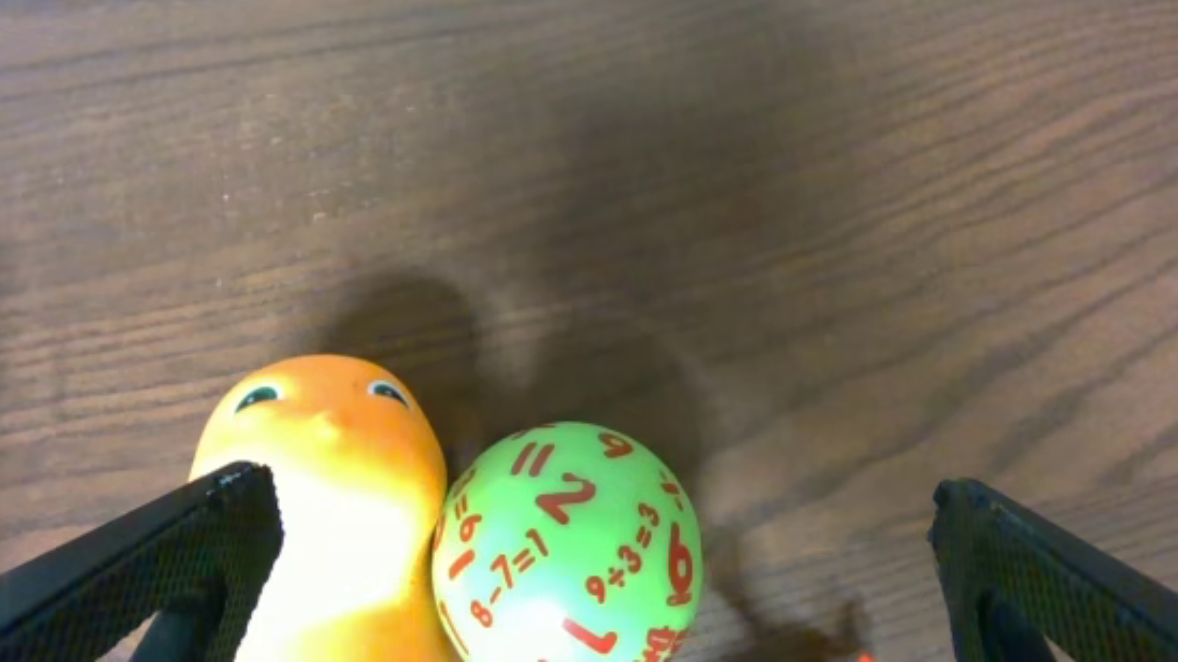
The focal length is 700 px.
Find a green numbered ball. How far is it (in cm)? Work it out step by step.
Location: (570, 531)
Edges: (435, 542), (699, 542)
Apparent size = 699 - 435 = 264 px
Real size ≈ 6.1 cm
Distance = focal length · real size / apparent size = 700 · 6.1 / 264 = 16.2 cm
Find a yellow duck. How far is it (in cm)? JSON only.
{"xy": [321, 418], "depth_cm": 15.6}
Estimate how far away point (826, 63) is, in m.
0.244
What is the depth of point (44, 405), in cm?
21.8
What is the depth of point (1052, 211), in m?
0.230
